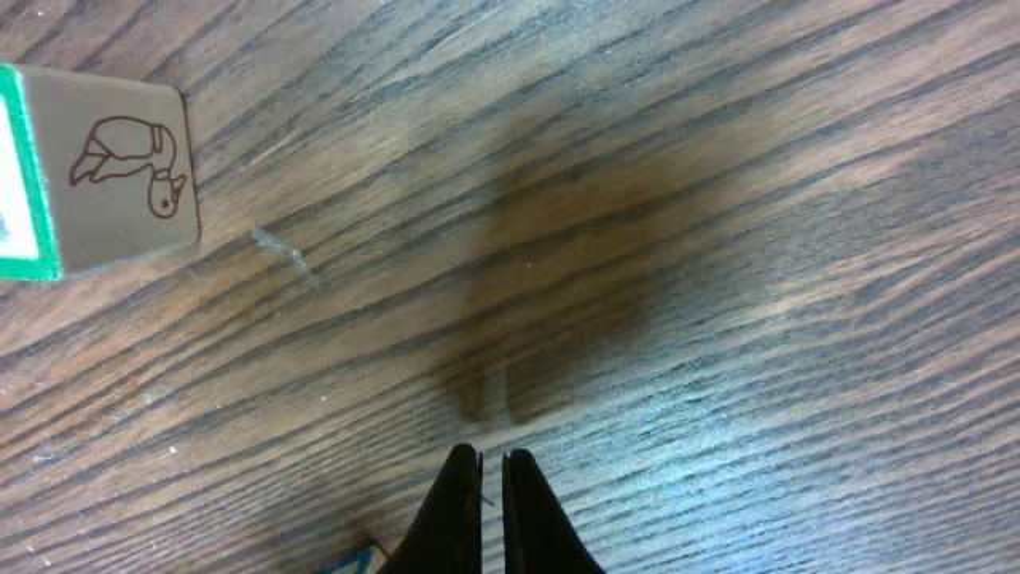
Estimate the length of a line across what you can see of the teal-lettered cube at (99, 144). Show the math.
Actual size: about 2.9 cm
Edges: (99, 77), (99, 267)
Size in pixels = 267 - 77 = 190 px
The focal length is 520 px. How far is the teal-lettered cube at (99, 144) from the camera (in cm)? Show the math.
Depth = focal length * actual size / size in pixels = 520 * 2.9 / 190 = 7.9 cm
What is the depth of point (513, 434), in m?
0.11
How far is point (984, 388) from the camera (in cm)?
9.7
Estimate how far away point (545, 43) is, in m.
0.09
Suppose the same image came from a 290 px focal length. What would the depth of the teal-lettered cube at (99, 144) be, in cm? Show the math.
Depth = focal length * actual size / size in pixels = 290 * 2.9 / 190 = 4.4 cm
